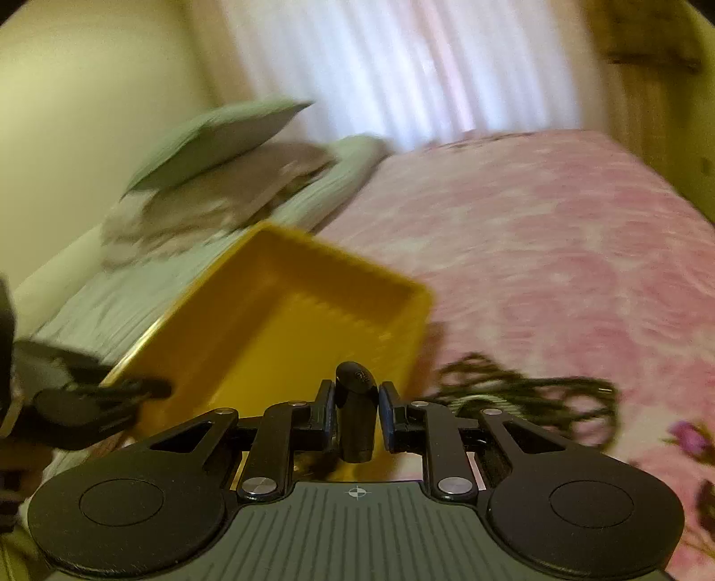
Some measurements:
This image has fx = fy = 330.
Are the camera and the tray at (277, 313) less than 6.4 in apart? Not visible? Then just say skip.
No
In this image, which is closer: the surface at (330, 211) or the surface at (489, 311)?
The surface at (489, 311)
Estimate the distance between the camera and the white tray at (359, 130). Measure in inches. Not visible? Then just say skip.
skip
